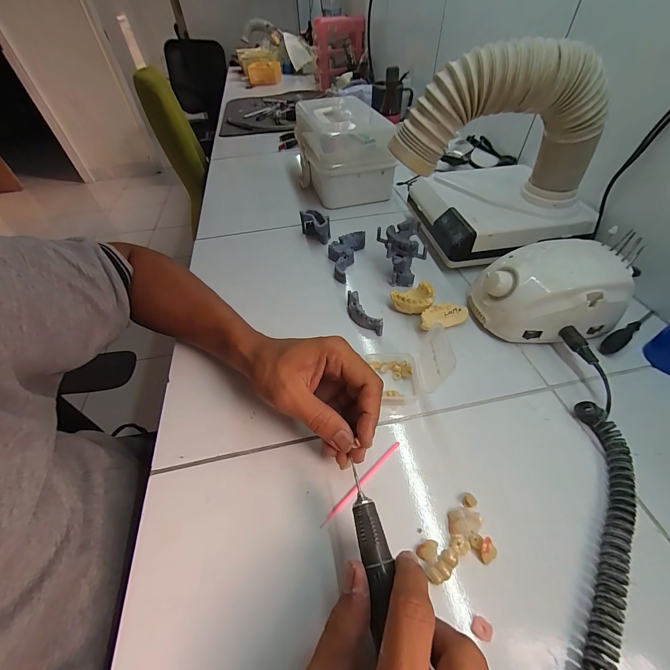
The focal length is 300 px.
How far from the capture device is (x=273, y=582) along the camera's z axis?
221 millimetres

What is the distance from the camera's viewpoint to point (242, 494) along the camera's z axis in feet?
0.849

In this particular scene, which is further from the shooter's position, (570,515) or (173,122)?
(173,122)

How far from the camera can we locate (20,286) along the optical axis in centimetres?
22.4

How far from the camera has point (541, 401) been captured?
0.999 ft

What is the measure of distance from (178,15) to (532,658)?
7.978ft

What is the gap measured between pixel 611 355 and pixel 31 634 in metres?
0.547

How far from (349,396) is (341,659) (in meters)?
0.167

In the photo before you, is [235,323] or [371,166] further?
[371,166]

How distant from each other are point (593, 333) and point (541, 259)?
105mm

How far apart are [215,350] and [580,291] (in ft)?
1.269

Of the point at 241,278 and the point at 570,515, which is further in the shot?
the point at 241,278

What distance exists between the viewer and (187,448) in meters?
0.287

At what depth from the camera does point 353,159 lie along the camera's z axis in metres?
0.534

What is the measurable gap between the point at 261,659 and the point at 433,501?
15.9 centimetres

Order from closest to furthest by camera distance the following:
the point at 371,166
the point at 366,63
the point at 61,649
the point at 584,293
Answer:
the point at 61,649, the point at 584,293, the point at 371,166, the point at 366,63

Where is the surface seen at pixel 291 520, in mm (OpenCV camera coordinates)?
(-36, 152, 245)

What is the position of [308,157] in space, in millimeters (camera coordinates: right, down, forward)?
(-52, -345, 580)

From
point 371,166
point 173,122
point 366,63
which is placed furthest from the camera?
point 366,63

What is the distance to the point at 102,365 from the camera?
1.550 ft

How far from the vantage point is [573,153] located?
355mm

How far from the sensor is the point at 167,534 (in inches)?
9.53

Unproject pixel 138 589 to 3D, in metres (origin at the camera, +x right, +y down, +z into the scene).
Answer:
(-0.144, 0.187, 0.218)
